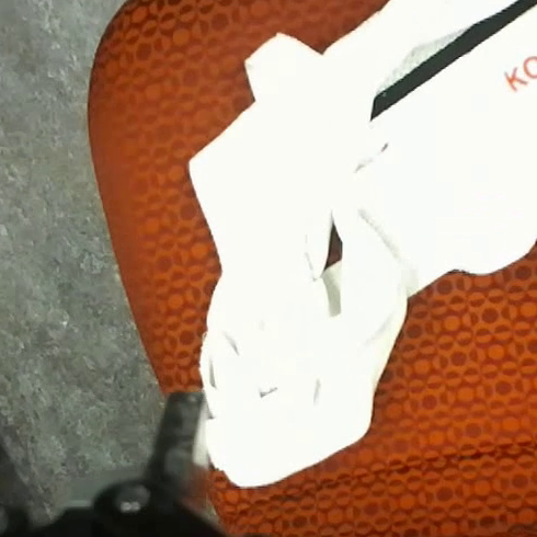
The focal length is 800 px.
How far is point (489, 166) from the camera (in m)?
0.566
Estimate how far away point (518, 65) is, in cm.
54.8
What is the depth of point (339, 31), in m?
0.562
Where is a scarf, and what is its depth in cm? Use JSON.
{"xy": [458, 182], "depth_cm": 56.9}
